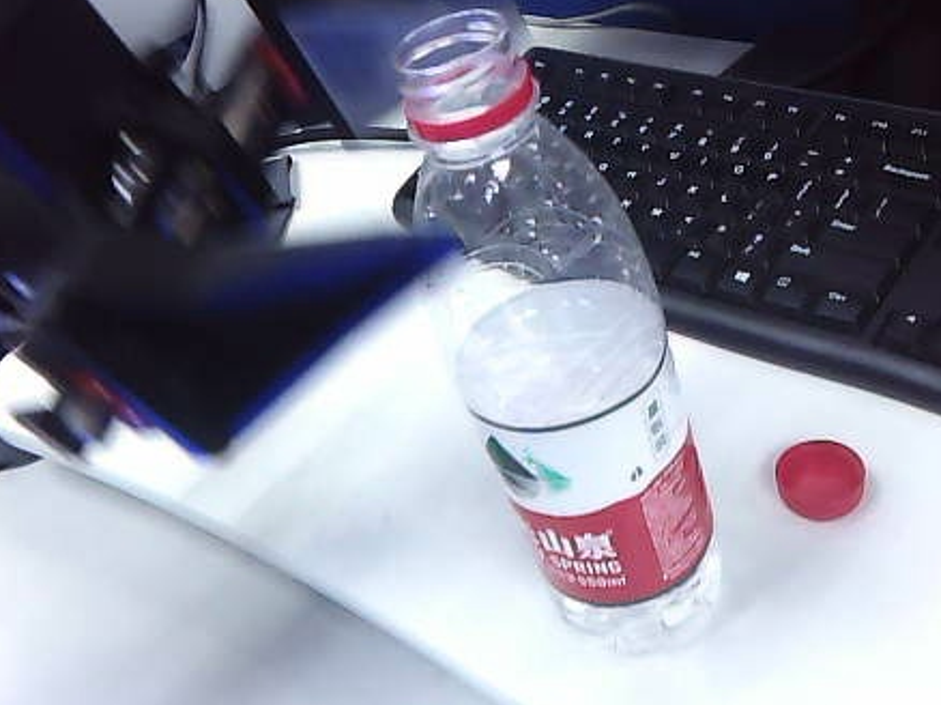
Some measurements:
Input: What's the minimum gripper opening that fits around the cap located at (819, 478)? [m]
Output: 0.033
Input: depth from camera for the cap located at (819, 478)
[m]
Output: 0.373
